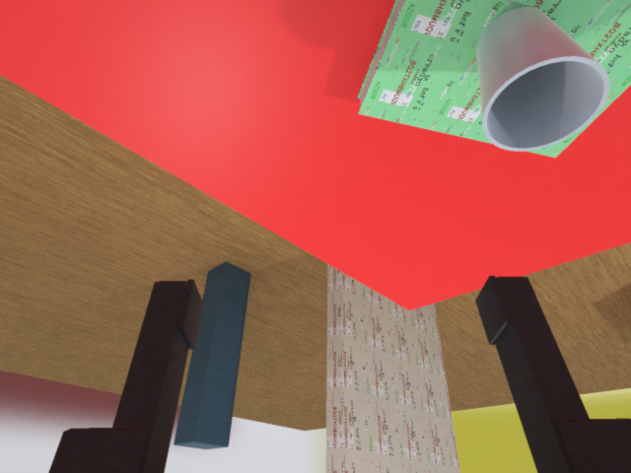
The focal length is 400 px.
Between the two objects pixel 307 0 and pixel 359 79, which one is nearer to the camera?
pixel 307 0

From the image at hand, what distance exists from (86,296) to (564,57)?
2.55 meters

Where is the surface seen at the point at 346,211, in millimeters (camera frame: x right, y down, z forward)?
(40, -32, 521)

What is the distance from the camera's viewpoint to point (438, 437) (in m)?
1.76

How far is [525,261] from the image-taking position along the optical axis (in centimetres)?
61.2

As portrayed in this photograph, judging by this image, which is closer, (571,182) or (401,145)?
(401,145)

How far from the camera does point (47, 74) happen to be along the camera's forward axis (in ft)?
1.20

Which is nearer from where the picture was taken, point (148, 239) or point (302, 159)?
point (302, 159)

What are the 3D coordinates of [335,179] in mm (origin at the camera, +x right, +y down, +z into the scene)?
(24, -66, 472)

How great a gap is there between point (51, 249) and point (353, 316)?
1.43m

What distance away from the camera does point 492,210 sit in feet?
1.68

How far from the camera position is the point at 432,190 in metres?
0.48

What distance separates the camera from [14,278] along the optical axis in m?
2.13

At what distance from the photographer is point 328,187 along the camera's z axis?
0.48 metres

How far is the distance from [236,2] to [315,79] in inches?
3.51

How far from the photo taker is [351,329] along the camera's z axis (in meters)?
1.59

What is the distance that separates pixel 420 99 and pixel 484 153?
0.12 meters
